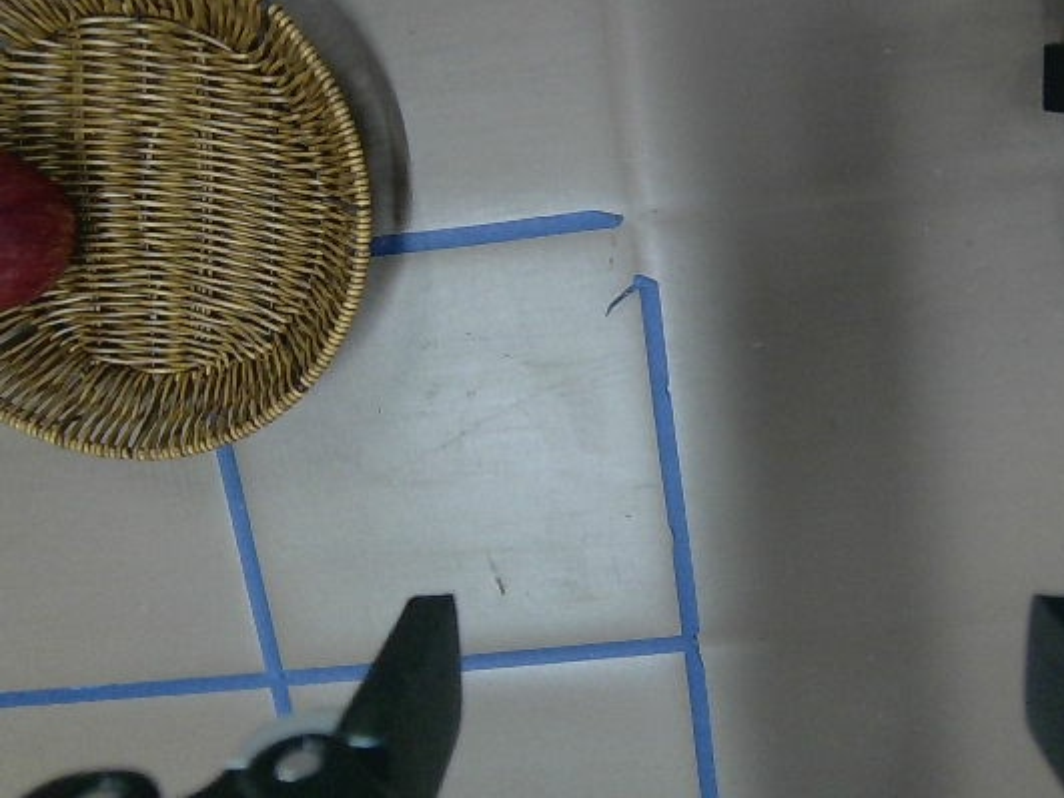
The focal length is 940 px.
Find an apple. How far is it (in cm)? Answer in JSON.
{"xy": [37, 217], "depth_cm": 42.9}
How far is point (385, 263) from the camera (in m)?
0.48
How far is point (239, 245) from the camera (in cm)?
47.2
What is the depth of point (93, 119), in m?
0.46
